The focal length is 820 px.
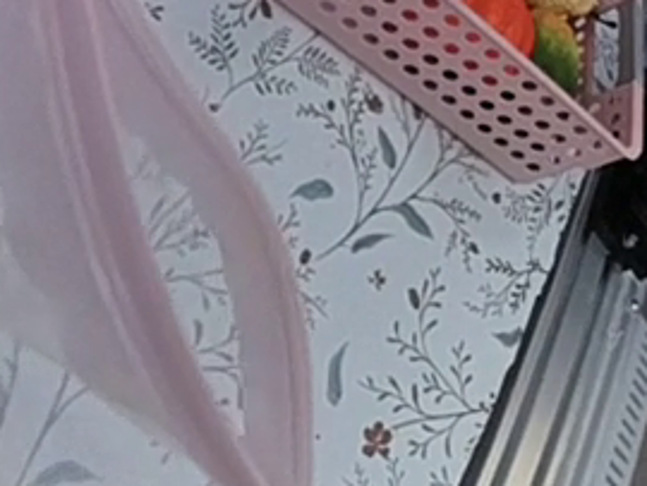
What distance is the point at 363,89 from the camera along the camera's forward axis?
1.437 feet

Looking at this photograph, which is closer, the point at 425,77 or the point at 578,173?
the point at 425,77

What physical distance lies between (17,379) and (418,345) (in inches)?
8.18

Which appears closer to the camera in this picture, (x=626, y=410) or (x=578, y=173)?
(x=626, y=410)

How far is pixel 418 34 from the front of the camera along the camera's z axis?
15.93 inches

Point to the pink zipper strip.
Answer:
(176,271)

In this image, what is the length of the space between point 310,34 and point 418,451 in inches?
8.77

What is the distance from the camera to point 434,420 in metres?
0.408

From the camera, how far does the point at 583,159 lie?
45.7 centimetres

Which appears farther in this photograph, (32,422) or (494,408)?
(494,408)

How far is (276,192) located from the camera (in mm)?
384

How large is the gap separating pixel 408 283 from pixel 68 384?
192 mm

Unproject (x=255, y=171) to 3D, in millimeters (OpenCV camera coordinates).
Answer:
(-32, -33, 379)

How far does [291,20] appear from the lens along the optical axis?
1.373 ft

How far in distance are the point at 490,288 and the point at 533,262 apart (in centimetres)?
4.9

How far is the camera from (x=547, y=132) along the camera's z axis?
443 millimetres

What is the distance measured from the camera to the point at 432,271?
0.435m

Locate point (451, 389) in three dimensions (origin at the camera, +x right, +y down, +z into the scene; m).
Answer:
(0.066, 0.077, 0.421)
